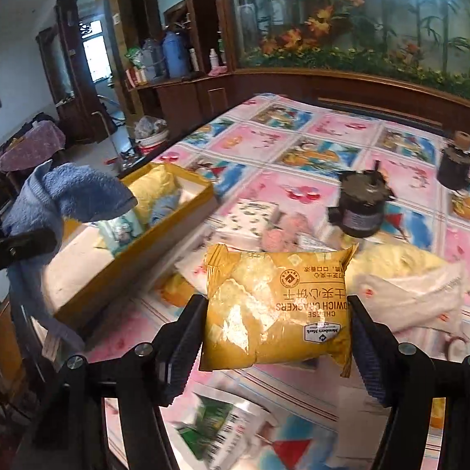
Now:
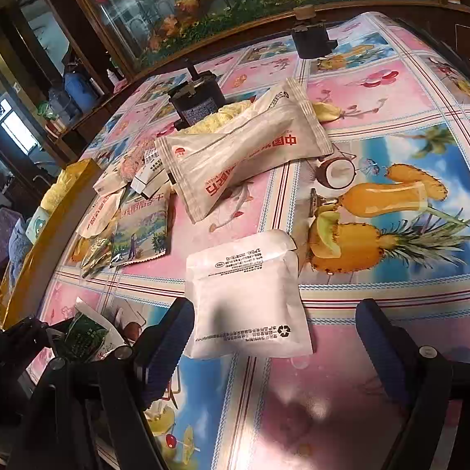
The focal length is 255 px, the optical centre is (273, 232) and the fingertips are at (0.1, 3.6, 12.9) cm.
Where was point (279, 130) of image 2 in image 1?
[445, 311]
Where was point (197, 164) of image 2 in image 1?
[382, 316]
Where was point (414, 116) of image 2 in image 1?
out of view
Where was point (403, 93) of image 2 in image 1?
out of view
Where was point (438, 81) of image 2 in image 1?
out of view
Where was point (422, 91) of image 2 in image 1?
out of view
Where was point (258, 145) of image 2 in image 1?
[430, 317]
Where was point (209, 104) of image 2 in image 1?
[375, 218]
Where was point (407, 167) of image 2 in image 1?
out of view
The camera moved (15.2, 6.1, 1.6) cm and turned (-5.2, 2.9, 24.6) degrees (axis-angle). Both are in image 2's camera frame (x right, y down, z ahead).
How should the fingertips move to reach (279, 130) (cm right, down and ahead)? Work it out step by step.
Match in image 1: (445, 311)
Lens distortion: too large to triangulate
Depth: about 17.5 cm
Right of the camera: about 0.5 cm
Down from the camera: about -7.5 cm
From the fingertips = (right, down, depth) - fingertips = (0.5, -7.5, 17.5) - (0.1, 3.6, 12.9) = (0.4, -11.1, 4.6) cm
Would closing now pinch that exact spot? no
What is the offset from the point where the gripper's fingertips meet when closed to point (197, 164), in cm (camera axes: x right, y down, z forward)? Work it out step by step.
Match in image 1: (382, 316)
Lens distortion: too large to triangulate
Depth: about 17.9 cm
Right of the camera: about -5.7 cm
Down from the camera: about -5.1 cm
From the fingertips = (right, down, depth) - fingertips = (-5.7, -5.1, 17.9) - (0.1, 3.6, 12.9) = (-5.8, -8.7, 5.0) cm
Would closing now pinch that exact spot? no
